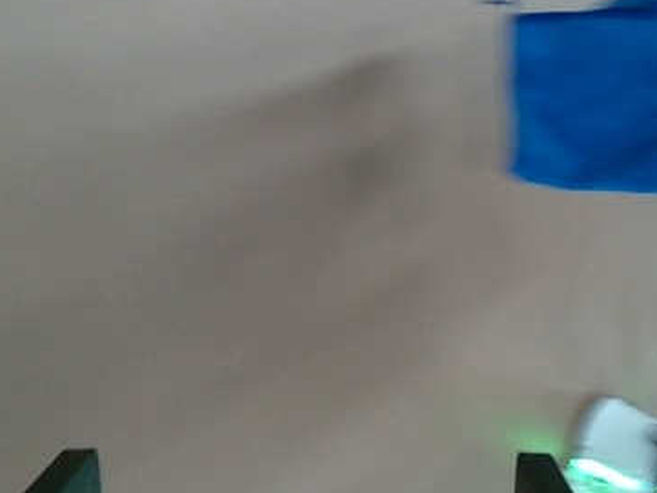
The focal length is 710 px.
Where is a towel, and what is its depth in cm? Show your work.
Pixel: (610, 93)
Edges: (612, 0), (612, 191)
Size in pixels = 191 - 0 = 191 px
Actual size ≈ 14.5 cm
Distance from the camera = focal length × actual size / size in pixels = 710 × 14.5 / 191 = 53.9 cm
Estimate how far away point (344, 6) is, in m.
0.633
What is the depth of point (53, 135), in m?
0.476
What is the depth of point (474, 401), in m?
0.842
